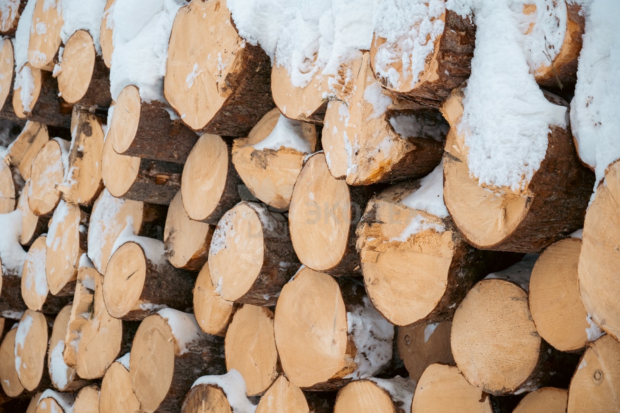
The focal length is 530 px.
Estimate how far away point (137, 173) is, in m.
1.769
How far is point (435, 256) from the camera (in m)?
0.982
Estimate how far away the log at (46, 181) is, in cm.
238.1
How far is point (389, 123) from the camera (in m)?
1.010
